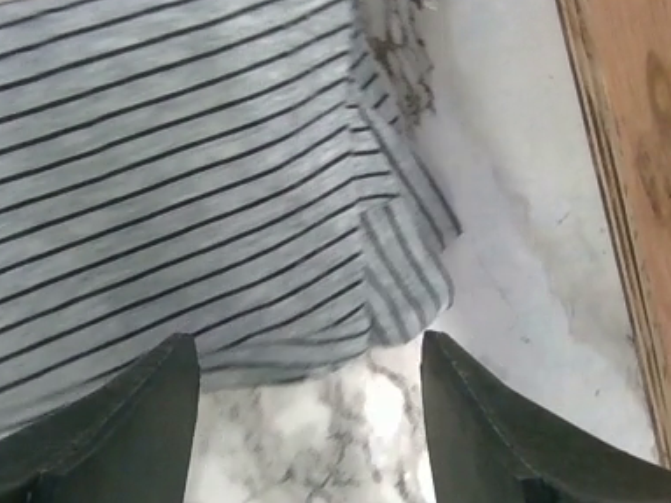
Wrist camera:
* **fingertips to the striped underwear along approach axis (cm):** 2.7
* **sideways offset of the striped underwear from fingertips (cm; count right as positive):** -6.0
